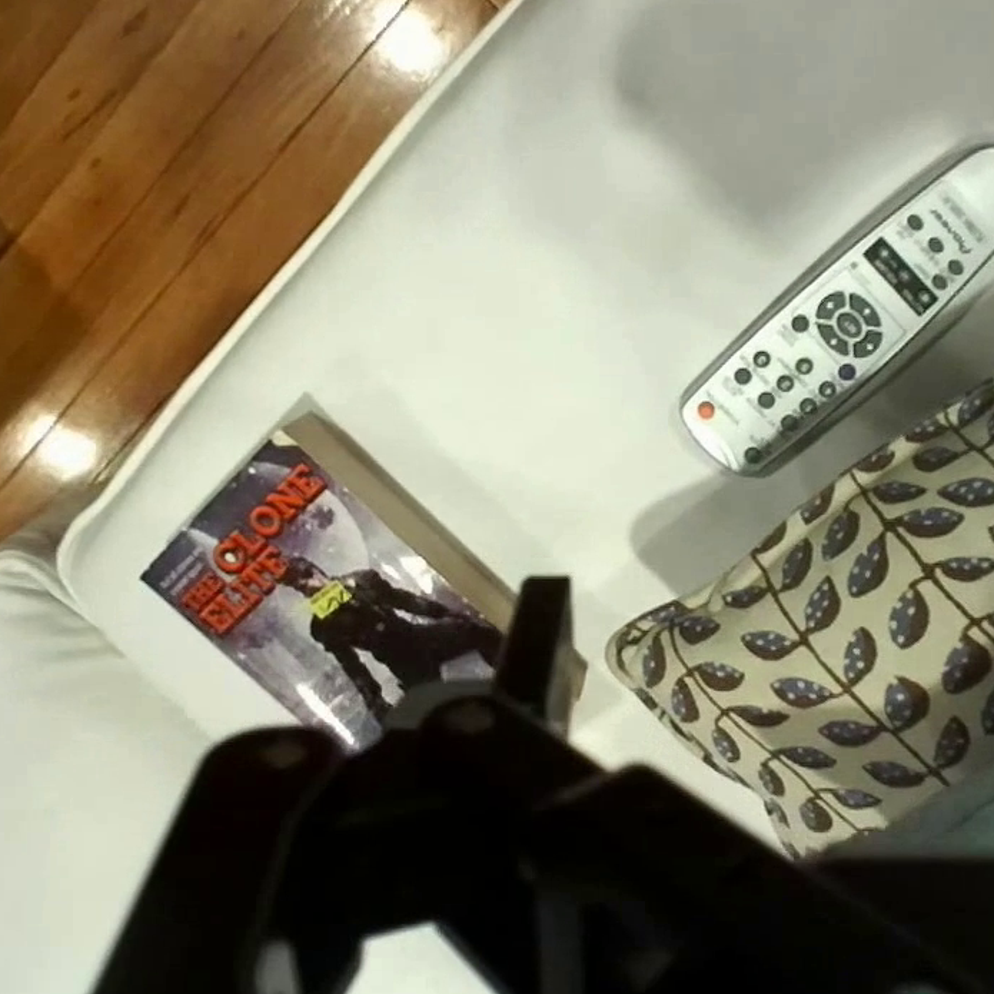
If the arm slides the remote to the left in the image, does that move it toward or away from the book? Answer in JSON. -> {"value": "toward"}
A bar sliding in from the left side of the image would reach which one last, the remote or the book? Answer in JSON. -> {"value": "the remote"}
